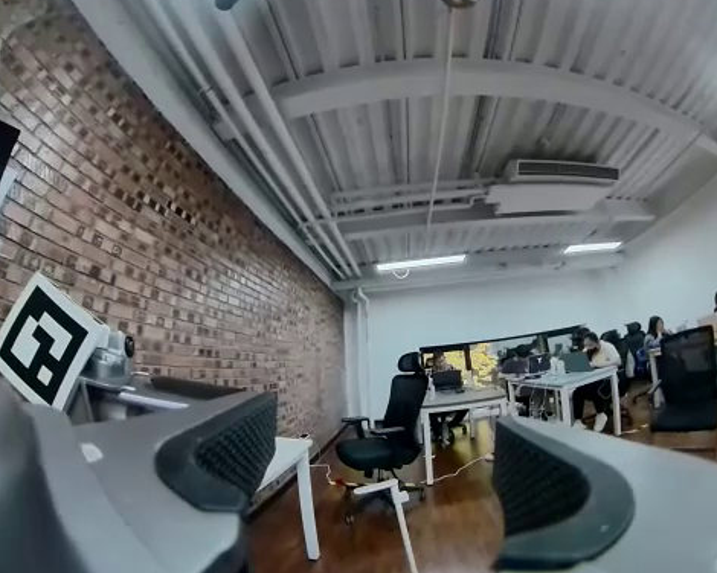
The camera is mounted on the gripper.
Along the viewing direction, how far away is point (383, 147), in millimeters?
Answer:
Close to 1870 millimeters.
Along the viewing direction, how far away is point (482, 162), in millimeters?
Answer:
Close to 1956 millimeters.
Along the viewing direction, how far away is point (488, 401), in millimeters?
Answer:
Close to 1694 millimeters.
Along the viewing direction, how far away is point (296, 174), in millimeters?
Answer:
Close to 2047 millimeters.
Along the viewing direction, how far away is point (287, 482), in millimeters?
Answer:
Close to 1658 millimeters.
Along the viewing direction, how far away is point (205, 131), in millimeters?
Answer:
Close to 1218 millimeters.
